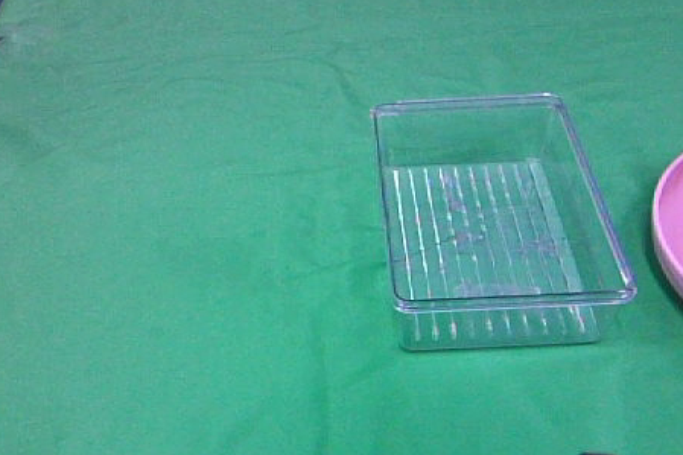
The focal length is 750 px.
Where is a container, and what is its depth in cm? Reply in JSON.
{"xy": [505, 251], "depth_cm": 49.7}
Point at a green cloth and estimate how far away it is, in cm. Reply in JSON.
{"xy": [137, 279], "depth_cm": 49.1}
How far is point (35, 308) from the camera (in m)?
0.48
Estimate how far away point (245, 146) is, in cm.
58.0
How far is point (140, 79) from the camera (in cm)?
64.3
